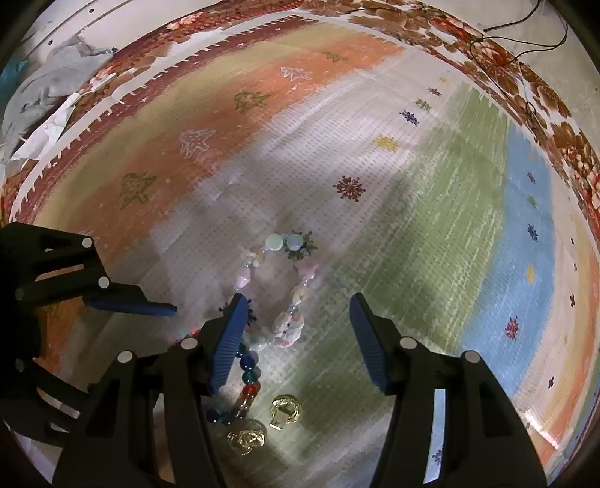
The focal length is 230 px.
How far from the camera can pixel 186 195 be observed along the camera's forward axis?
15.5 cm

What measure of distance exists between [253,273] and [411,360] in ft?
0.336

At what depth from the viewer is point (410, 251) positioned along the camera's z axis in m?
0.146

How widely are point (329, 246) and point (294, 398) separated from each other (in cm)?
9.8

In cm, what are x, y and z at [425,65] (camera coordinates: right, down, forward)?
(20.6, -29.1, 25.1)

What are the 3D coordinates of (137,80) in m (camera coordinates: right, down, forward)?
(-0.259, -0.258, 0.227)

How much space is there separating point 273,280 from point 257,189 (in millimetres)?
65

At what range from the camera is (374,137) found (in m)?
0.179

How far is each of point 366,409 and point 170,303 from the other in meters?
0.142

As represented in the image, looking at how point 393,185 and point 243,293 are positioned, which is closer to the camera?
point 243,293

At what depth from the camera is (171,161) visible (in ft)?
0.541

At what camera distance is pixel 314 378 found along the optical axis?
0.120 meters

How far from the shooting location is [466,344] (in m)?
0.122

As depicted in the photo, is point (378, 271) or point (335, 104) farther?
point (335, 104)

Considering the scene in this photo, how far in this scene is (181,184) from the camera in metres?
0.157

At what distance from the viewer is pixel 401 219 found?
15.4cm
